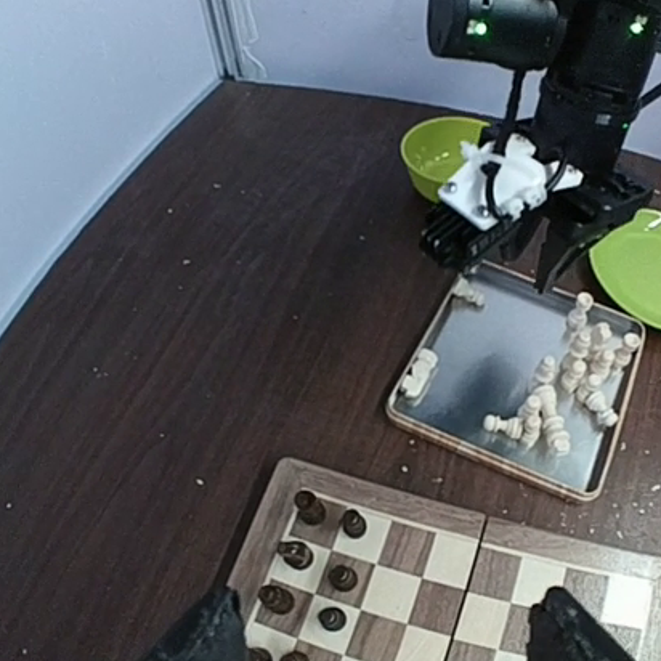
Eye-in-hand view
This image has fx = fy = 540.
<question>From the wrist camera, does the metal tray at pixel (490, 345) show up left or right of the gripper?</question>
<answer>right</answer>
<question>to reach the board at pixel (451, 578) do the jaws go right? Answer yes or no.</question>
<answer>yes</answer>
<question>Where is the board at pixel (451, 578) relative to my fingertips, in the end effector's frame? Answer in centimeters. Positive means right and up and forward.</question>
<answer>4.0, -17.6, 15.8</answer>
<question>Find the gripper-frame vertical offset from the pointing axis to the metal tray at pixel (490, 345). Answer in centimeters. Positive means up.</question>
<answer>-9.8</answer>
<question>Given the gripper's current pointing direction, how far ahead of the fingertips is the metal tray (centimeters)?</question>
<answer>32.9</answer>
